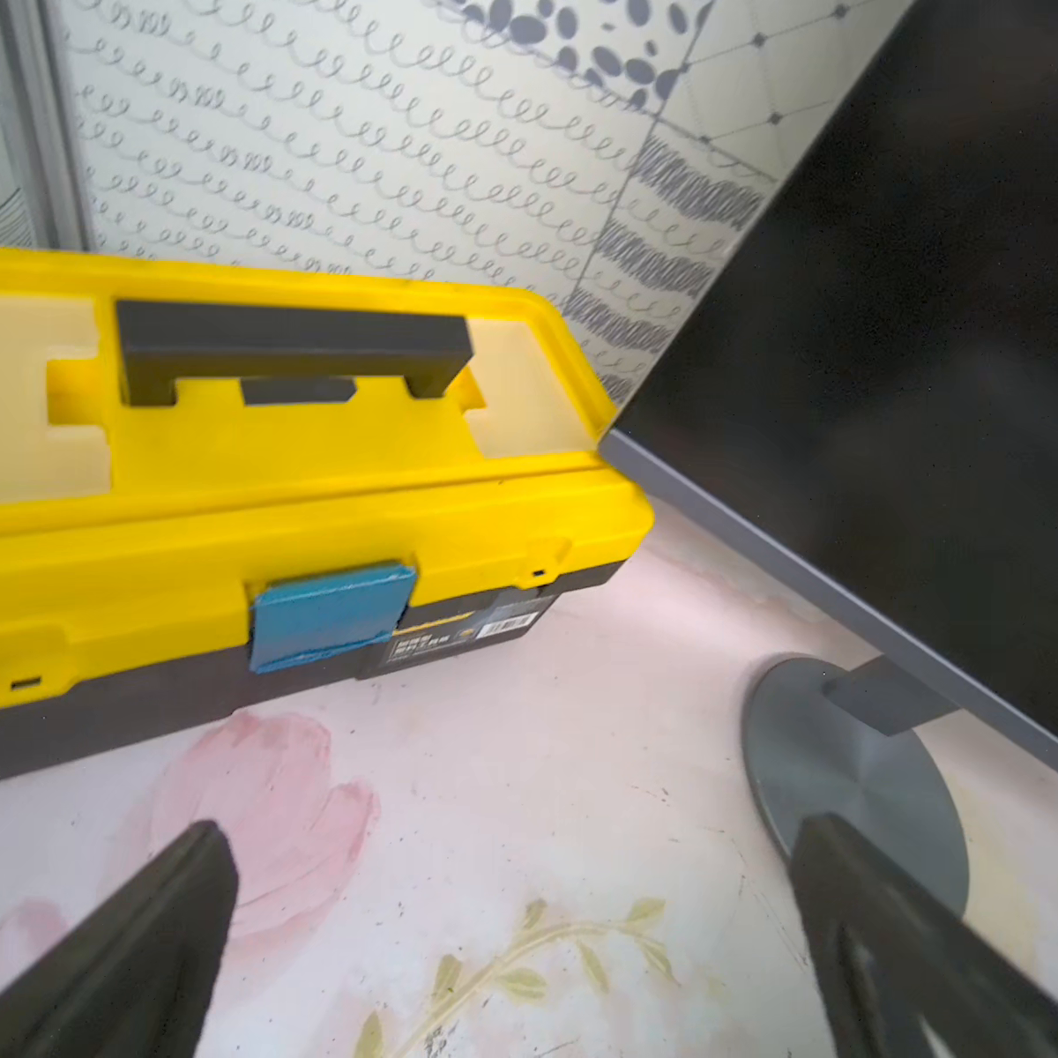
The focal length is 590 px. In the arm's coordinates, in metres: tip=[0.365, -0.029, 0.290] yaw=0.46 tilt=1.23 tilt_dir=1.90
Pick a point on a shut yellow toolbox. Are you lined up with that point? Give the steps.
Shut yellow toolbox: pixel (138, 476)
Where the gripper would land if it went straight down: (327, 1011)
Error right in the image ≈ -0.111 m
Error up in the image ≈ 0.122 m
Image right, in the arm's axes = (cos(yaw), sin(yaw)) = (cos(0.46), sin(0.46)) = (0.896, 0.444)
Image up, in the arm's axes = (-sin(yaw), cos(yaw)) = (-0.444, 0.896)
Move = error right · image right + error up · image up = -0.111 · (0.896, 0.444) + 0.122 · (-0.444, 0.896) = (-0.154, 0.060) m
Target = tip + move = (0.365, -0.029) + (-0.154, 0.060) = (0.211, 0.031) m
Length of the move = √((-0.154)² + 0.060²) = 0.165 m
Lined up (within 0.02 m)? 0.165 ≥ 0.02, so no
